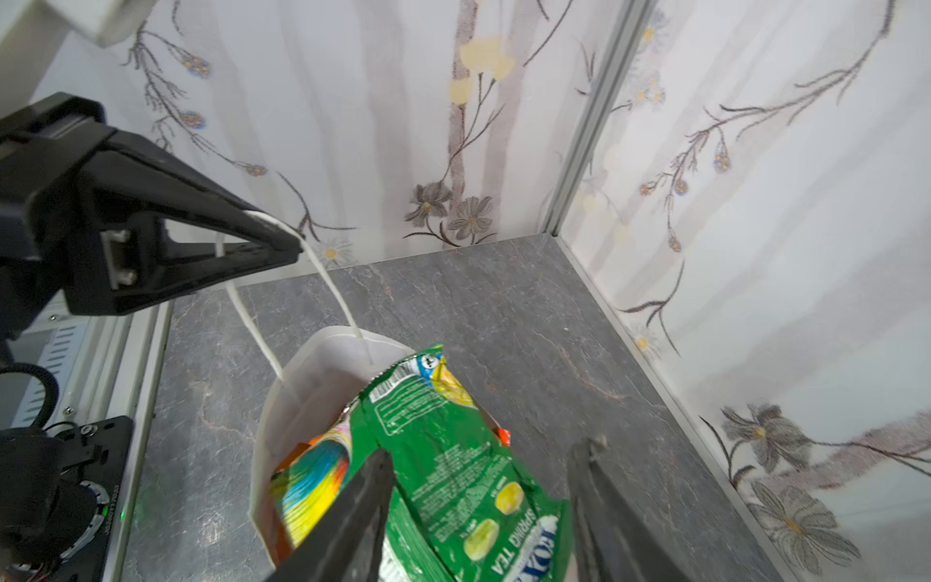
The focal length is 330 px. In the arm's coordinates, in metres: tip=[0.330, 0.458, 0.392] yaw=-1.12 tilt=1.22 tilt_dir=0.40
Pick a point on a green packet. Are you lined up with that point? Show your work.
Green packet: pixel (476, 524)
Spot straight below the gripper: (447, 521)
Gap right in the image ≈ 0.014 m
Gap up in the image ≈ -0.001 m
Image right, in the arm's axes = (cos(yaw), sin(yaw)) = (cos(-1.12), sin(-1.12)) = (0.436, -0.900)
Image up, in the arm's axes = (-sin(yaw), cos(yaw)) = (0.900, 0.436)
Move = gap right * image right + gap up * image up = 0.014 * (0.436, -0.900) + (-0.001) * (0.900, 0.436) = (0.005, -0.013) m
Goal = tip + move = (0.330, 0.458) + (0.005, -0.013) = (0.335, 0.445) m
Length of the move = sqrt(0.005^2 + (-0.013)^2) = 0.014 m
Lined up (within 0.02 m)? 0.014 < 0.02, so yes
